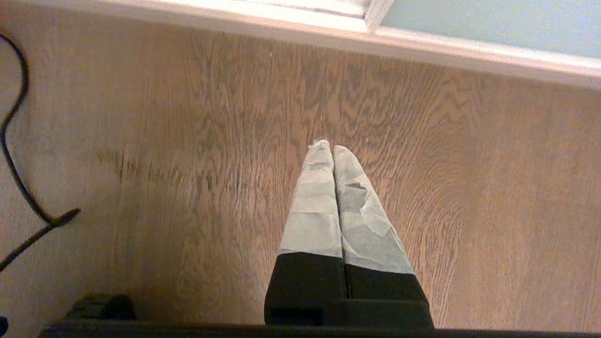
Prompt: What's the distance to the spot at (84,117) from the camera position?
a: 123 cm b: 269 cm c: 56 cm
Response: c

Prompt: How far is the spot at (255,82) from where the picture was taken?
a: 86 cm b: 56 cm
Response: b

Prompt: At what distance from the camera does the spot at (568,62) appear?
a: 50 cm b: 15 cm c: 28 cm
Response: a

Prompt: How much distance lies between the spot at (127,246) and the spot at (34,56), point to point?
a: 115 cm b: 39 cm c: 67 cm
Response: b

Prompt: How far is the spot at (34,56) from where the picture was taken?
a: 30 cm b: 55 cm c: 9 cm d: 16 cm
Response: b

Prompt: How far is the spot at (296,101) from me, looking through this camera?
a: 113 cm b: 57 cm
Response: b

Prompt: How much distance separates the camera from the spot at (127,246)?
a: 58 cm b: 129 cm c: 191 cm d: 86 cm
Response: a

Prompt: Checking: how far is the spot at (371,50) from my camera right now?
a: 103 cm b: 349 cm c: 56 cm d: 190 cm
Response: c

